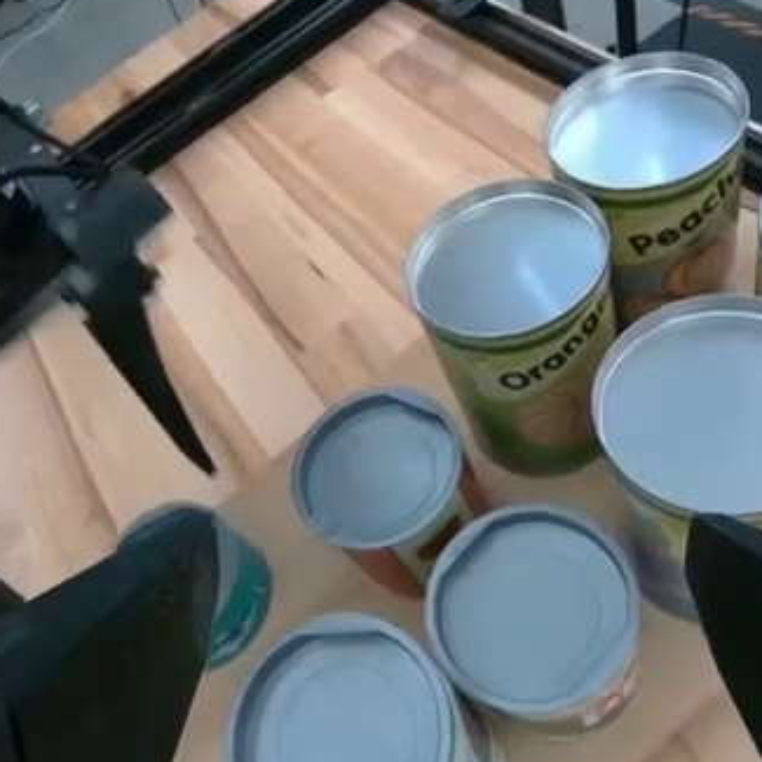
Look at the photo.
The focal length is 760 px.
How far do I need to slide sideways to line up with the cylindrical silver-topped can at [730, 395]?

With respect to the gripper tips, the lateral displacement of the cylindrical silver-topped can at [730, 395] is 0.082 metres right.

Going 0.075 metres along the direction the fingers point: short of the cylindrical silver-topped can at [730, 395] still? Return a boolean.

True

